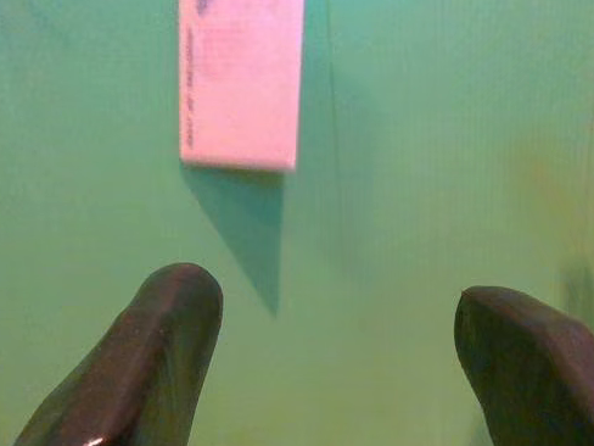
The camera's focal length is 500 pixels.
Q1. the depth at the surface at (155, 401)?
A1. 0.064 metres

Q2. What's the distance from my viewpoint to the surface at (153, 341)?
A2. 0.068 metres

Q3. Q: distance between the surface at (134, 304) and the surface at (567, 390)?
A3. 0.065 metres

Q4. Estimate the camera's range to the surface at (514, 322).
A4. 0.078 metres

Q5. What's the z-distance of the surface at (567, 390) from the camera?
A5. 0.064 metres

